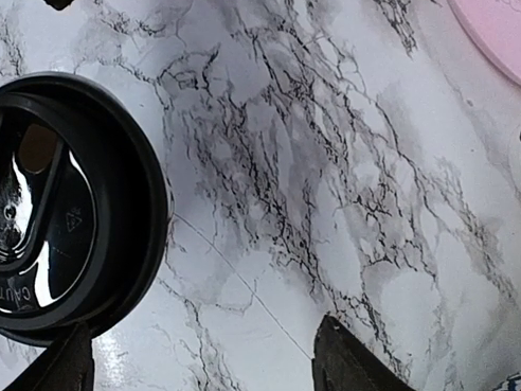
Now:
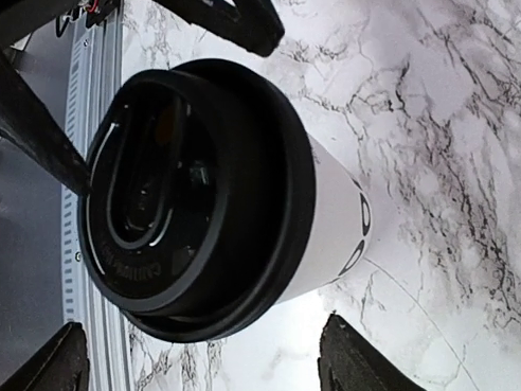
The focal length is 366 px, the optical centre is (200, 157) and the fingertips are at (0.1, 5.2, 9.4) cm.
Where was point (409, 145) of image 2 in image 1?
[208, 119]
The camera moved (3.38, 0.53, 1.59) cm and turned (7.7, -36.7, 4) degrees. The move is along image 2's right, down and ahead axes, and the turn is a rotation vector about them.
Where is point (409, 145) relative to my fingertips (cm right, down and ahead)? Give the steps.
Same point in image 1: (208, 119)
Lens distortion: too large to triangulate
Depth by eye ≈ 16.3 cm
Right of the camera ≈ 10.5 cm
Down from the camera ≈ -0.6 cm
Offset = (right, down, depth) − fingertips = (10.5, -0.6, 16.3) − (0.1, 5.2, 9.4) = (10.4, -5.8, 6.9) cm
Would closing now pinch that exact spot? no
